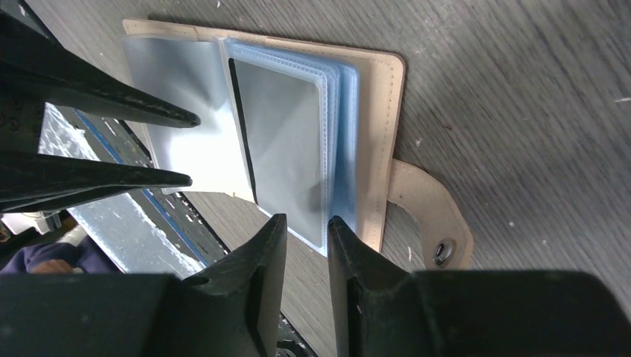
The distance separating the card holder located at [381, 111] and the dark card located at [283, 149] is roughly forty-nine millimetres.
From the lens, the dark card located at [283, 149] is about one hundred forty-seven millimetres away.
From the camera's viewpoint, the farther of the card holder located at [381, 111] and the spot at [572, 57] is the card holder located at [381, 111].
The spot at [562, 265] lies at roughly one hundred thirteen millimetres from the camera.
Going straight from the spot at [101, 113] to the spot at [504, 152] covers one hundred eighty millimetres.
